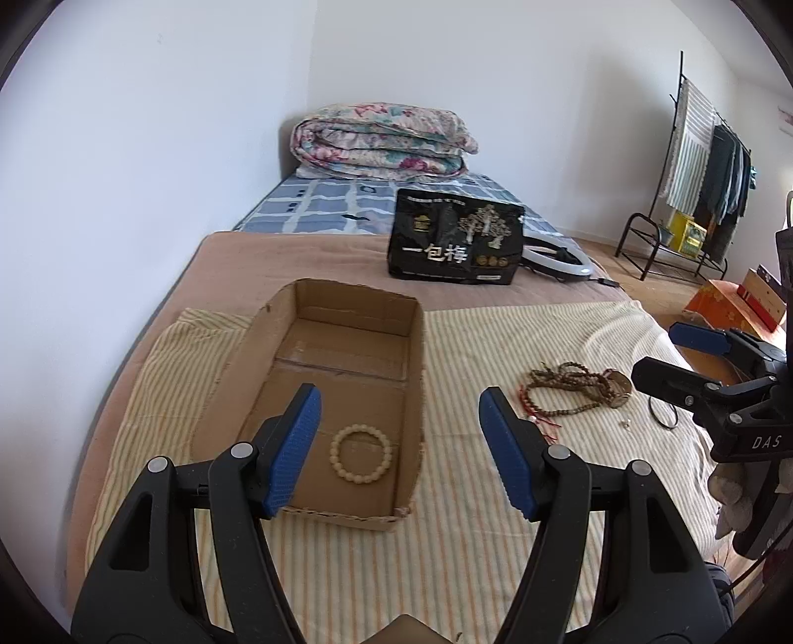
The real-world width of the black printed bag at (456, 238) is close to 15.2 cm.
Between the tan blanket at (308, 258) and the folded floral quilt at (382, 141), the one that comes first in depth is the tan blanket.
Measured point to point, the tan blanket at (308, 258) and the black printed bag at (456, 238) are 27.1 cm apart.
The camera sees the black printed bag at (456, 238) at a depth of 50.2 cm.
